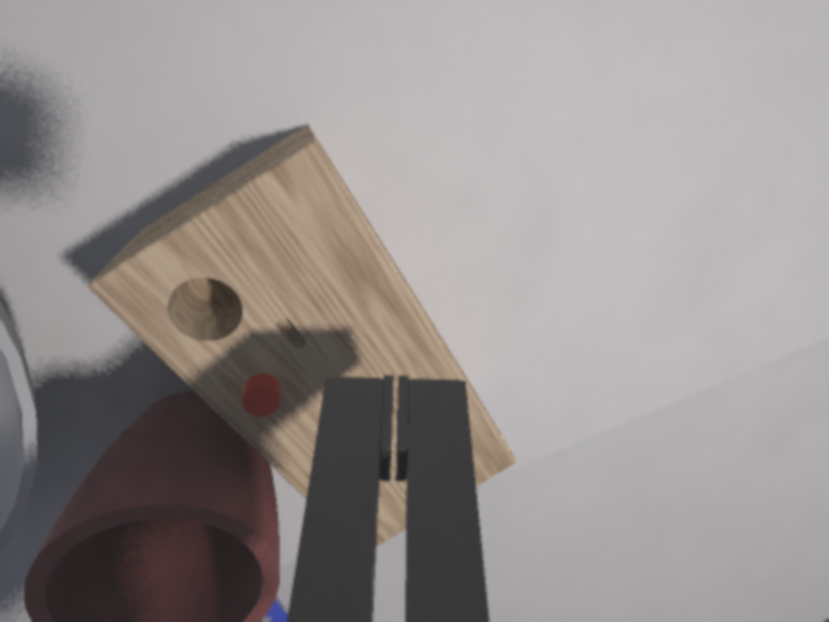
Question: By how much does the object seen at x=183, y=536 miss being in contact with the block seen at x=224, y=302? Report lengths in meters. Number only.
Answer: 0.008

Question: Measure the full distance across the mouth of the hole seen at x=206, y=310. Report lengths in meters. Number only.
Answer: 0.018

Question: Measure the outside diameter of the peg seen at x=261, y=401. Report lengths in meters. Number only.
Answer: 0.010

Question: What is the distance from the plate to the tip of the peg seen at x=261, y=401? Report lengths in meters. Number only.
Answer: 0.006

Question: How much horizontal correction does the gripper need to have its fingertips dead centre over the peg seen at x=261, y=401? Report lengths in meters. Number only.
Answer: 0.037

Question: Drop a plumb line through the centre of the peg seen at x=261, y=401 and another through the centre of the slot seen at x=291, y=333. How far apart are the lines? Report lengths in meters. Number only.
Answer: 0.019

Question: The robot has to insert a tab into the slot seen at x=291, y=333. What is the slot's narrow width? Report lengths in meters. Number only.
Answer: 0.004

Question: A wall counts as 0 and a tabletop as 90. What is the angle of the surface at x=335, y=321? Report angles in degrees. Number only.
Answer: 90

